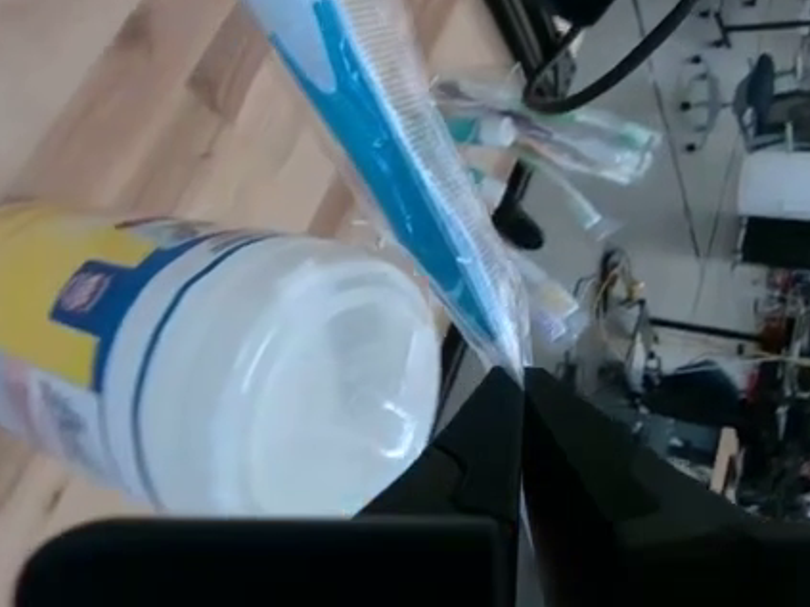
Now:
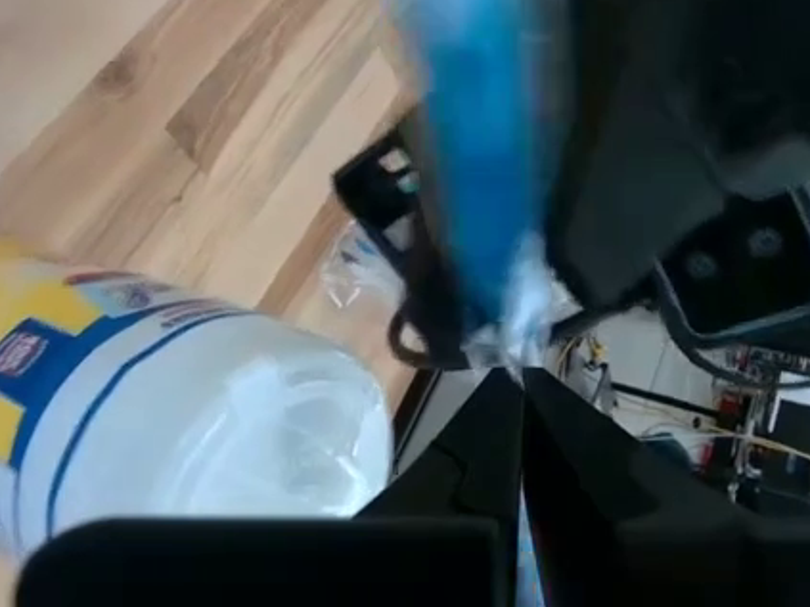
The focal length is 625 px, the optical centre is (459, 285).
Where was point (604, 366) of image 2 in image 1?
[641, 302]
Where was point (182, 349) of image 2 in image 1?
[232, 269]
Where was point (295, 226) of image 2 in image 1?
[322, 174]
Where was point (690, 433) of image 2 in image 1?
[734, 361]
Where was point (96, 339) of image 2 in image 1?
[153, 269]
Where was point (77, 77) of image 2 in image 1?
[97, 40]
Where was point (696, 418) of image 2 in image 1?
[739, 345]
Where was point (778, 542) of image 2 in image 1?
on the gripper
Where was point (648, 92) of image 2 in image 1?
moved
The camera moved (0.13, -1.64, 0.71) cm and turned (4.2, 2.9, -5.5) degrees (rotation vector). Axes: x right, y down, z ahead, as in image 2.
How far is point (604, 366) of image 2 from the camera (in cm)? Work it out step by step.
In image 1: (641, 302)
Lens distortion: small
Corrected for the turn = (641, 302) rotated by (-4.2, -2.9, 5.5) degrees = (603, 363)
Disparity in y = 363 − 366 = -3 px, too small to triangulate
Depth by eye ≈ 414.9 cm
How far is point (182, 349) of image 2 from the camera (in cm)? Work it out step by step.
In image 1: (232, 269)
Lens distortion: small
Corrected for the turn = (232, 269) rotated by (-4.2, -2.9, 5.5) degrees = (196, 291)
Disparity in y = 291 − 349 = -58 px
Pixels from centre = 291 − 285 = 6 px
Depth = (focal length × move down − pixels from centre × move ahead) ÷ disparity = (625 × (-1.64) − 6 × 0.71) ÷ (-58) = (-1025 − 4.26) ÷ (-58) = -1029.26 ÷ (-58) = 17.7 cm
